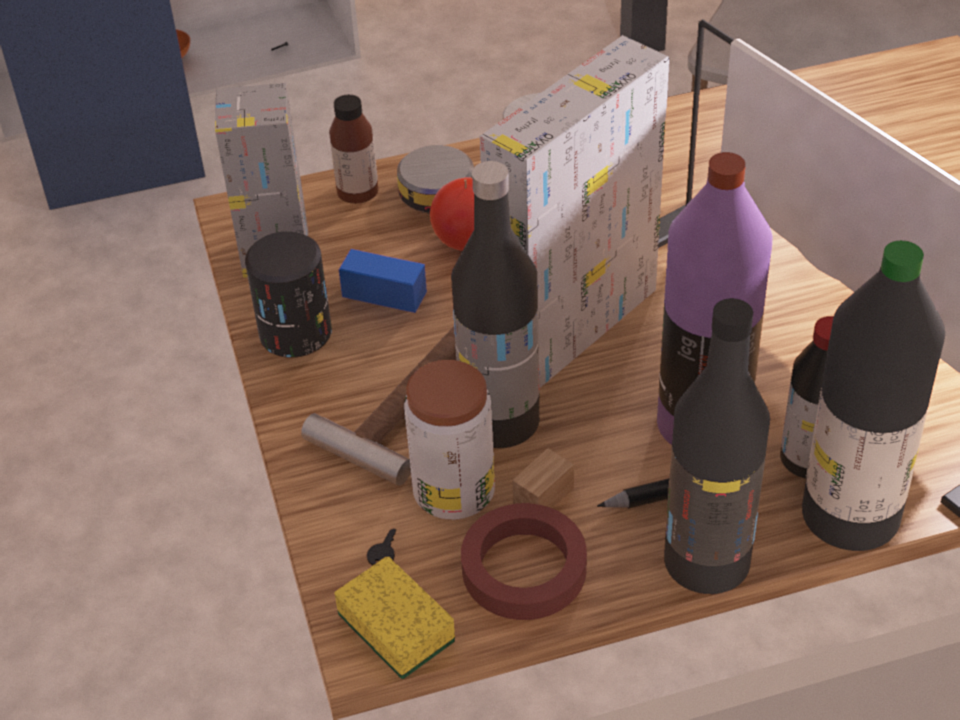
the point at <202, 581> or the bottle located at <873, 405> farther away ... point at <202, 581>
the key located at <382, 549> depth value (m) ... 1.4
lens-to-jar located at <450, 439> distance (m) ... 1.4
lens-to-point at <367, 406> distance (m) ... 1.5
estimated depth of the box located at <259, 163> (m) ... 1.6
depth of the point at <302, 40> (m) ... 3.6
